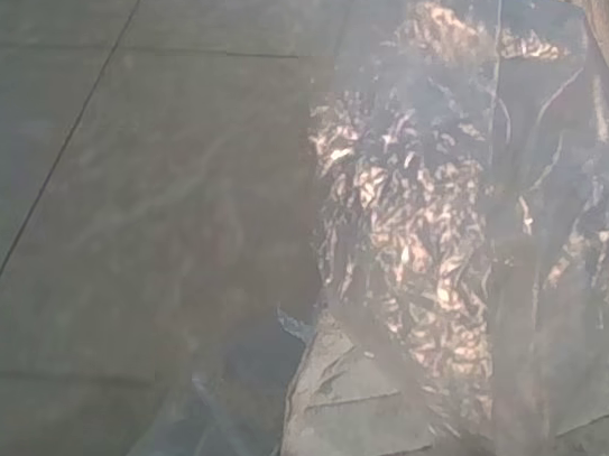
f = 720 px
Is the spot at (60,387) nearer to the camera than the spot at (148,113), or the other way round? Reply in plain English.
That's the spot at (60,387).

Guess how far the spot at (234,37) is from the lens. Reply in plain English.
Approximately 125.4 cm.

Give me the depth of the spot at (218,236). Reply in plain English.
Depth: 96.9 cm.

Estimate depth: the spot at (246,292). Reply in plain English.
90.7 cm from the camera.

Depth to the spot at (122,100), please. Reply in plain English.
116.0 cm.

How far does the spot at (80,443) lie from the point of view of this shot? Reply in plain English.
Looks like 80.0 cm.

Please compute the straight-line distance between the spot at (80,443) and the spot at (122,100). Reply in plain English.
I'd say 56.0 cm.

